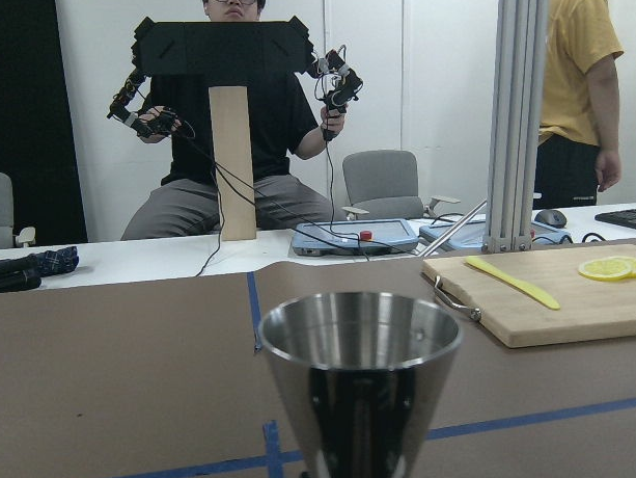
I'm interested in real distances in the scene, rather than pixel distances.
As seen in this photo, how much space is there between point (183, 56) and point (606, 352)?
108.6cm

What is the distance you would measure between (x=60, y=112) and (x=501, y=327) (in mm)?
2284

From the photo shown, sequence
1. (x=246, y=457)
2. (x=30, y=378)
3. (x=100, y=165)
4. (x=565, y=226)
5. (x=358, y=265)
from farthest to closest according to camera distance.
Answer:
(x=100, y=165) → (x=565, y=226) → (x=358, y=265) → (x=30, y=378) → (x=246, y=457)

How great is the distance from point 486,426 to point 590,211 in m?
1.362

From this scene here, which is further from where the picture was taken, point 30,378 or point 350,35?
point 350,35

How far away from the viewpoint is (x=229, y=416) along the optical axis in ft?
1.207

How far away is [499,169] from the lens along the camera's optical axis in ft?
2.324

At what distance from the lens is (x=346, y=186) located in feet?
8.770

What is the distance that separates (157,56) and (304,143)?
63.6 centimetres

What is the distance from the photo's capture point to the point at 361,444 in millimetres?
207

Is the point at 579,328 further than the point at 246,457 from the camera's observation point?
Yes

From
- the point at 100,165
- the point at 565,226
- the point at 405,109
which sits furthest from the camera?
the point at 405,109

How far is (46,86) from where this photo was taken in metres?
2.152

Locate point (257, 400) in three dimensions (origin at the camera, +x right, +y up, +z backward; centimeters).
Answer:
(-4.8, -12.9, -38.7)

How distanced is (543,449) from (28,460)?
347 mm

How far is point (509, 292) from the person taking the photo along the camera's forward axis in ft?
1.778

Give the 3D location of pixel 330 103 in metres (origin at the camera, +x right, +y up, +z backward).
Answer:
(0.033, 0.362, -1.290)

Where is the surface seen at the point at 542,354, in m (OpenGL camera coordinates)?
(0.205, -0.106, -0.441)

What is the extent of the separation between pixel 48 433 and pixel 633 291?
0.586 m

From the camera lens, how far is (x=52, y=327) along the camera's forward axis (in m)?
0.537

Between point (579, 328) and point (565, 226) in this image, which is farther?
point (565, 226)

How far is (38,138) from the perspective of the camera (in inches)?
86.09

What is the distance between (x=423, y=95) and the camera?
8.695ft
